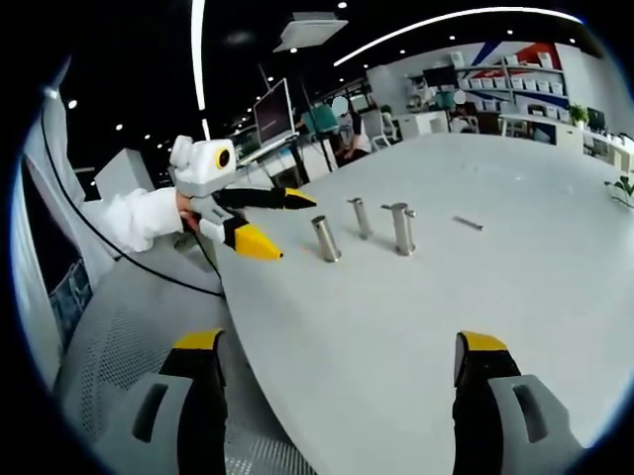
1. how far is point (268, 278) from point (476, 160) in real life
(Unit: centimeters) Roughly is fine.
around 61 centimeters
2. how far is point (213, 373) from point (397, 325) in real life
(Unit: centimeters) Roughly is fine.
around 16 centimeters
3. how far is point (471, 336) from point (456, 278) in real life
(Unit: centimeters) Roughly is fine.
around 13 centimeters
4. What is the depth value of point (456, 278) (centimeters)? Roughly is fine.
around 20 centimeters
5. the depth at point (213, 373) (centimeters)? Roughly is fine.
around 7 centimeters
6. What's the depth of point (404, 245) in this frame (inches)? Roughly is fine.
around 10 inches
